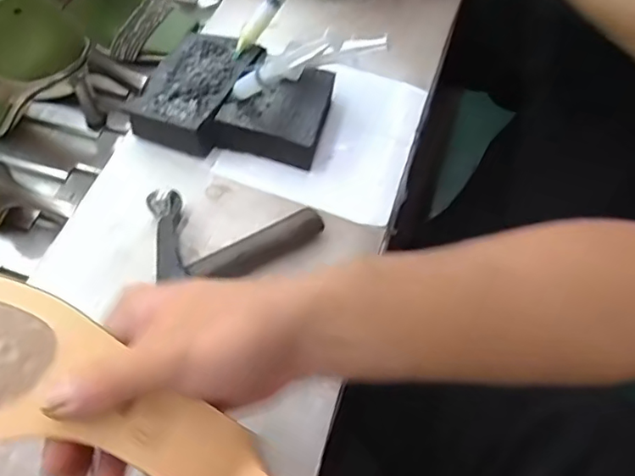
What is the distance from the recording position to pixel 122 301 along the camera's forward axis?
29.2 cm

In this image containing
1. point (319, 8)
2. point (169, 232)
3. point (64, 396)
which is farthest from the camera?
point (319, 8)

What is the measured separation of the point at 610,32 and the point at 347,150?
12.74 inches

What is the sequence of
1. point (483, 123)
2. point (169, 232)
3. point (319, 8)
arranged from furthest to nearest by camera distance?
point (483, 123) → point (319, 8) → point (169, 232)

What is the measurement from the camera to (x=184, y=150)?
0.507m

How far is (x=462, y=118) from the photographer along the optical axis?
1034 millimetres

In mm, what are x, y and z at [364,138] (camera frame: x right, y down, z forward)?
(40, -89, 519)

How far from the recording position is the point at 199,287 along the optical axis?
0.286 meters

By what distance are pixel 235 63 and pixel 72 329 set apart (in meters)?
0.329

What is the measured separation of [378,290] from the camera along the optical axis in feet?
1.016

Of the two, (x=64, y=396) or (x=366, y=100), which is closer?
(x=64, y=396)

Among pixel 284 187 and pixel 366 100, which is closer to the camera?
pixel 284 187

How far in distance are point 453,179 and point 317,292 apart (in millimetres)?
849

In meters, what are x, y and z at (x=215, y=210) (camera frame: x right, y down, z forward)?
(-0.084, -0.023, 0.469)

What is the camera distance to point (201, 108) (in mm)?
494

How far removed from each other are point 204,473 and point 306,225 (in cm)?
20.4

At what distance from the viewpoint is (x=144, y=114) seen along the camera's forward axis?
483 millimetres

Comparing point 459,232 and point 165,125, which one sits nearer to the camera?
point 165,125

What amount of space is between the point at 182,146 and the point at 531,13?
0.422 meters

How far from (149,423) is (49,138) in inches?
18.26

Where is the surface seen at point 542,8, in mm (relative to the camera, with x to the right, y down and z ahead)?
(241, -248, 650)

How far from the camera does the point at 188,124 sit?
0.481 m

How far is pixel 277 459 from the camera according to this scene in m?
0.370
